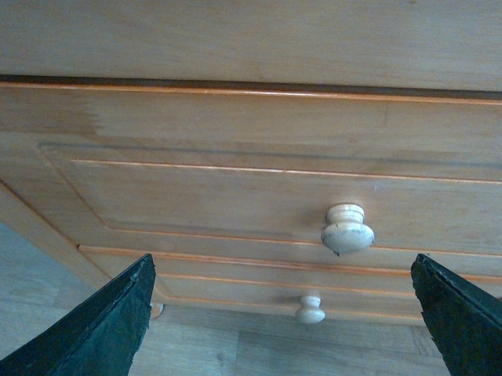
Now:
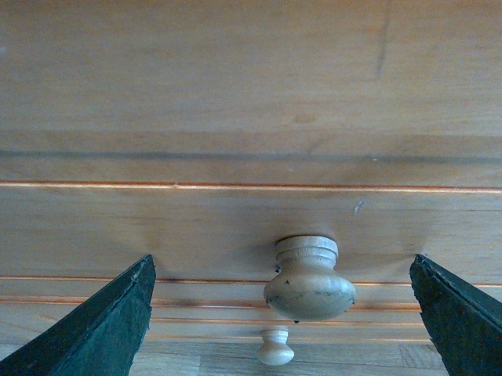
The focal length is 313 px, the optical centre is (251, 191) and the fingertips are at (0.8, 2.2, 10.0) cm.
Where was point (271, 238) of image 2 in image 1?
[326, 205]
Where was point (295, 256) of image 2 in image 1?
[340, 215]
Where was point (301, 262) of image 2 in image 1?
[343, 217]
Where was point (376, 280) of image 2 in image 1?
[387, 245]
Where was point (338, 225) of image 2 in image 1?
[365, 198]
